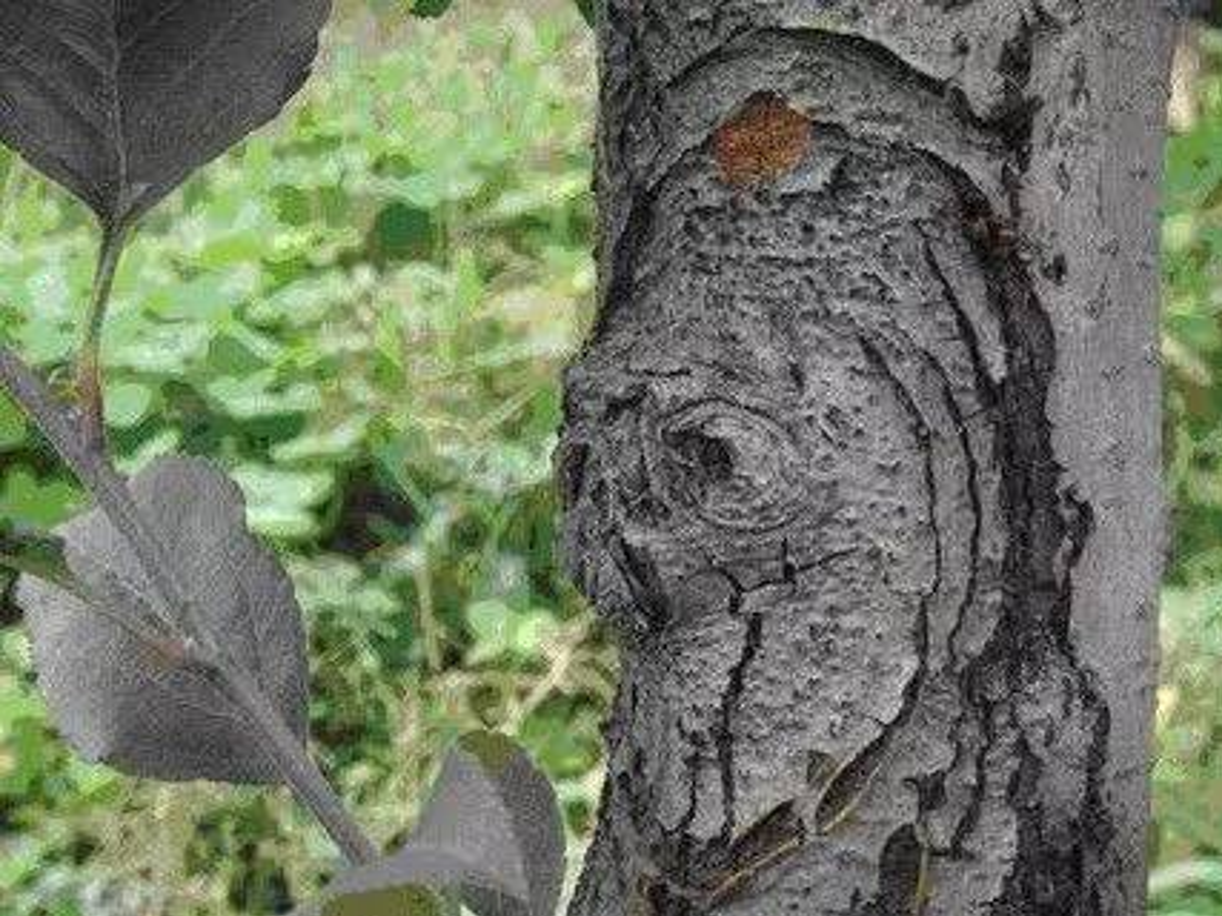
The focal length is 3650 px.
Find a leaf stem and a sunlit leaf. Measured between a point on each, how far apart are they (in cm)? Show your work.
Leaf stem: at (95, 333), depth: about 48.5 cm
Sunlit leaf: at (144, 659), depth: about 51.4 cm
Offset across the image: about 4.5 cm
Depth offset = 51.4 - 48.5 = 2.9 cm
Distance = sqrt(offset across the image^2 + depth offset^2) = sqrt(4.5^2 + 2.9^2) = 5.4 cm
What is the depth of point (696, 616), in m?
0.518
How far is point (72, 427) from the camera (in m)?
0.476
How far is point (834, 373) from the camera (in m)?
0.509
